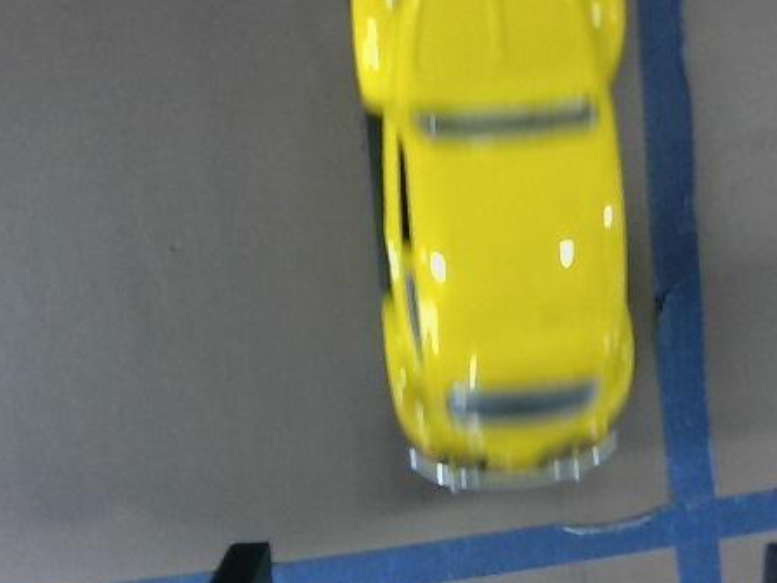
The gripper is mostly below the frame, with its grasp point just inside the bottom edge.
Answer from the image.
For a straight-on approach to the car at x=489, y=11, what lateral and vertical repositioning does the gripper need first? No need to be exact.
left by 1 cm / up by 10 cm

